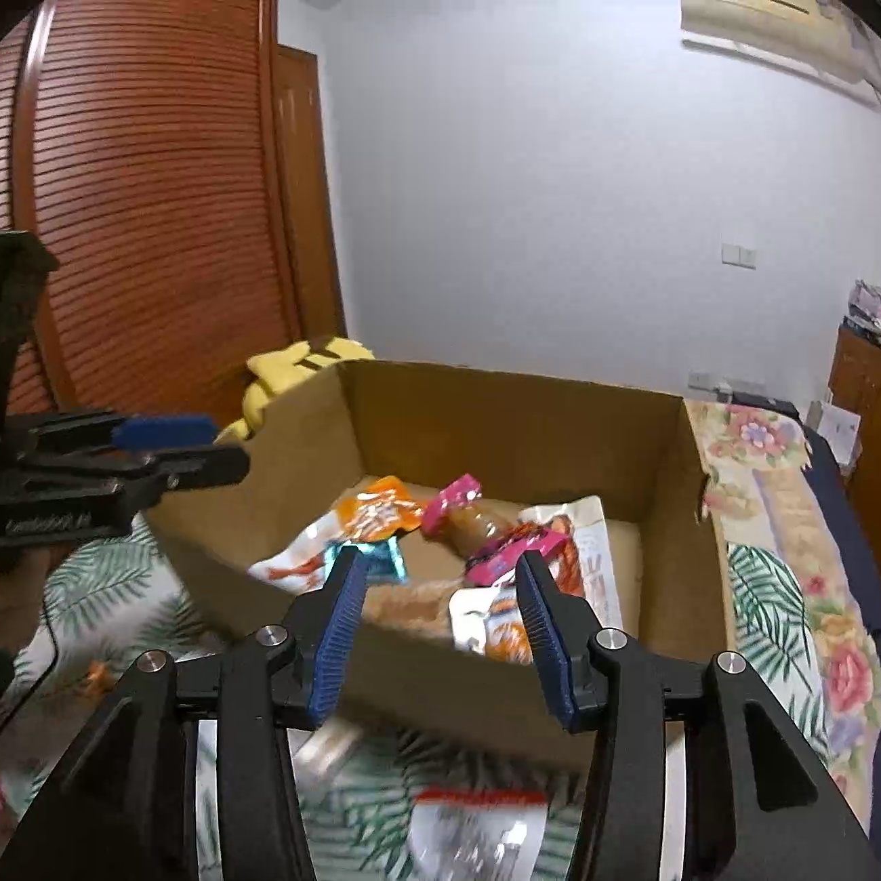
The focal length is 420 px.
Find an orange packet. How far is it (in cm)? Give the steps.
Location: (384, 509)
Edges: (342, 523), (413, 498)
Span in pixels = sqrt((413 - 342)**2 + (523 - 498)**2) = 75 px
True span ~ 6.6 cm
Distance = focal length * true span / span in pixels = 420 * 6.6 / 75 = 37.0 cm
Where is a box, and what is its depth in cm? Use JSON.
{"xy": [535, 438], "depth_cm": 33.5}
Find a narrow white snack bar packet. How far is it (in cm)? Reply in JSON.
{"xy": [580, 521], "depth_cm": 30.7}
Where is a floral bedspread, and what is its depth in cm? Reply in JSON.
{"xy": [753, 451], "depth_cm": 80.5}
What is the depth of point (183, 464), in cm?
14.9
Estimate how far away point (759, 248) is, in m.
1.158
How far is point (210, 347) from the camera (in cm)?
83.7
